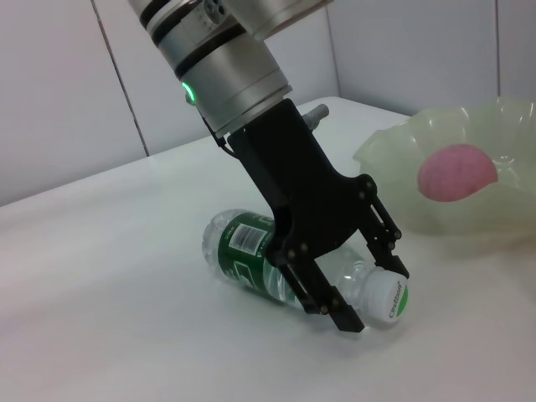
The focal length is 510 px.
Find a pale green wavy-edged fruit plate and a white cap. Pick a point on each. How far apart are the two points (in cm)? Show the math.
Pale green wavy-edged fruit plate: pixel (499, 127), depth ≈ 53.0 cm
White cap: pixel (383, 299), depth ≈ 32.3 cm
Difference across the image ≈ 21.5 cm
Depth difference = 53.0 - 32.3 = 20.7 cm
Straight-line distance = √(difference across the image² + depth difference²) = √(21.5² + 20.7²) = 29.8 cm
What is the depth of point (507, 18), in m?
0.51
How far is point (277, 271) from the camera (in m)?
0.37
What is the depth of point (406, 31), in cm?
68.4
